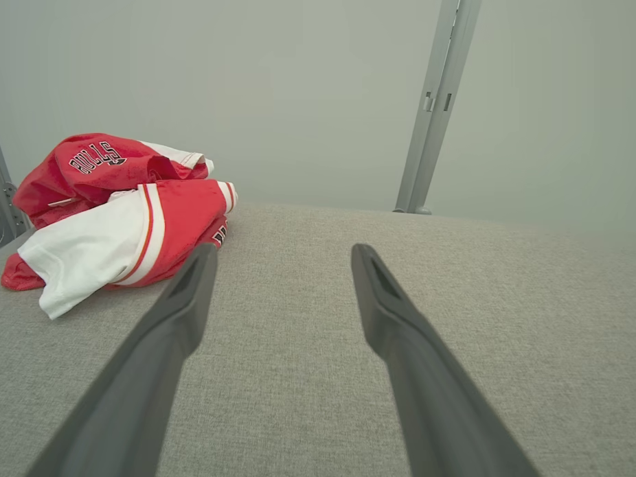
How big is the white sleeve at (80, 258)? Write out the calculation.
Physical size ≈ 10.1 cm
Opposite edges: (40, 276), (146, 230)
Apparent size = √((146 − 40)² + (276 − 230)²) = 116 px
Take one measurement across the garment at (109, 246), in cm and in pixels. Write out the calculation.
Physical size ≈ 19.3 cm
Opposite edges: (36, 273), (236, 201)
Apparent size = √((236 − 36)² + (273 − 201)²) = 213 px
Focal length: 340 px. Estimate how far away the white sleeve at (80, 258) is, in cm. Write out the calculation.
Distance = focal length × physical size ÷ apparent size = 340 × 10.1 ÷ 116 = 29.6 cm
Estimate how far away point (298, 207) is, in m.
0.462
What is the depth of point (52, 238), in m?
0.286
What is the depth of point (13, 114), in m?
0.673
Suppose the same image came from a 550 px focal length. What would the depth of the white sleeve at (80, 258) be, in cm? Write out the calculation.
Distance = focal length × physical size ÷ apparent size = 550 × 10.1 ÷ 116 = 47.9 cm
